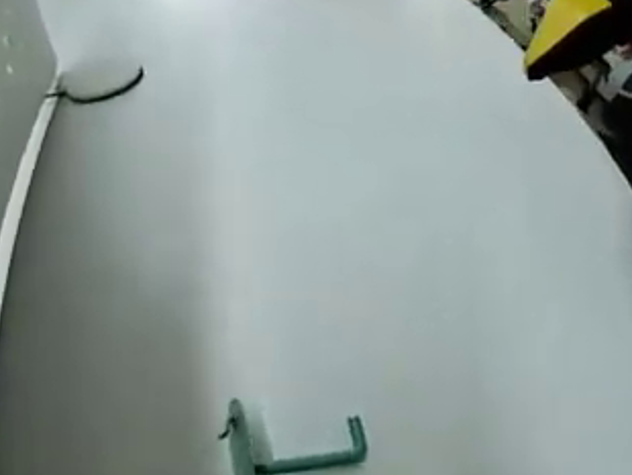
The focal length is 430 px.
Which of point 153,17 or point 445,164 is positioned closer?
point 445,164

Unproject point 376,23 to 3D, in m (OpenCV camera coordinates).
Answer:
(0.051, -0.168, 0.307)

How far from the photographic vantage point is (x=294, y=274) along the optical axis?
0.539 ft

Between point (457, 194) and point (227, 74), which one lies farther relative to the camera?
point (227, 74)

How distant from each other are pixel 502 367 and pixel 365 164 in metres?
0.111

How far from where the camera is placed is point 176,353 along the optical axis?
140 millimetres

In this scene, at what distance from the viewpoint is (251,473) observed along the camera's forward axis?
0.114m

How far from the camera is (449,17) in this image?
0.339 m

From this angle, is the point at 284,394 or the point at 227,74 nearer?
the point at 284,394

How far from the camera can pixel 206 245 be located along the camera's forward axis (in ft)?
0.553

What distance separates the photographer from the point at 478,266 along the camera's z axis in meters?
0.176

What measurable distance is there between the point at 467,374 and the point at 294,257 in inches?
3.14

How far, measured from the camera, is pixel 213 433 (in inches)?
4.94

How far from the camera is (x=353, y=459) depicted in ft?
0.405

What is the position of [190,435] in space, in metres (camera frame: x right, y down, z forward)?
(-0.040, 0.063, 0.124)

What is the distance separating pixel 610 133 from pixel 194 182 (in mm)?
1768

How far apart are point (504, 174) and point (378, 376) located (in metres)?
0.135

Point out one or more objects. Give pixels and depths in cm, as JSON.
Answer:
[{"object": "green hook", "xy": [284, 469], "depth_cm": 12.0}, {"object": "white table", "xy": [416, 217], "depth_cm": 18.8}]
